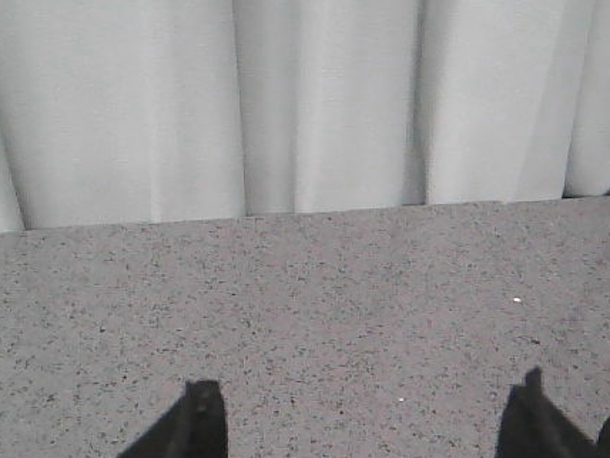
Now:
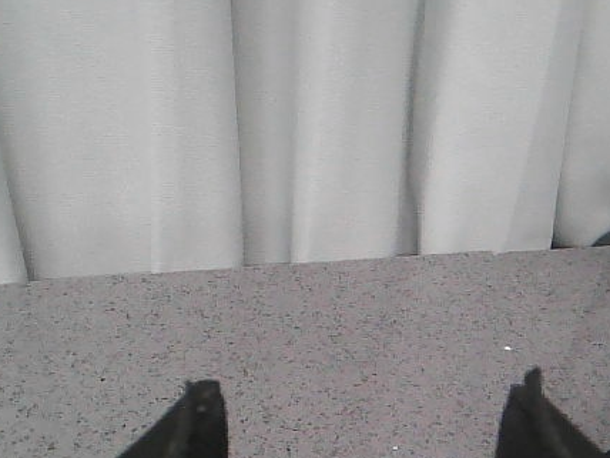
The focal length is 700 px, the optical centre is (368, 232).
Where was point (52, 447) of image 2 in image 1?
[51, 398]
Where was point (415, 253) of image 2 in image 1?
[422, 201]
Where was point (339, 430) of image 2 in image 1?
[344, 382]
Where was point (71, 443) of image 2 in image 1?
[71, 394]
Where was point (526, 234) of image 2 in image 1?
[537, 182]
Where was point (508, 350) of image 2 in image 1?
[517, 301]
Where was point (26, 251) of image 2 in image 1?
[22, 200]
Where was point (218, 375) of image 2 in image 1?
[221, 329]
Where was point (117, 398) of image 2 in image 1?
[117, 350]
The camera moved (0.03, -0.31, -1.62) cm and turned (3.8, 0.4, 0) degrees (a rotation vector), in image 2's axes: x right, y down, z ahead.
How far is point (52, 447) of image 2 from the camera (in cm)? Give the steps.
In image 1: (51, 398)
Lens distortion: small
Corrected for the turn = (51, 398) rotated by (-3.8, -0.4, 0) degrees = (39, 449)
Parallax in x = 39 − 52 = -13 px
Pixels from centre = 39 − 368 = -329 px
Depth = (focal length × move right − pixels from centre × move ahead) / parallax = (700 × 0.03 − (-329) × (-1.62)) / (-13) = (21 − 532.98) / (-13) = -511.98 / (-13) = 39.4 cm
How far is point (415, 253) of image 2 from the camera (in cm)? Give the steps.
In image 1: (422, 201)
Lens distortion: small
Corrected for the turn = (422, 201) rotated by (-3.8, -0.4, 0) degrees = (417, 247)
Parallax in y = 247 − 253 = -6 px, too small to triangulate
Depth by eye ≈ 62.5 cm
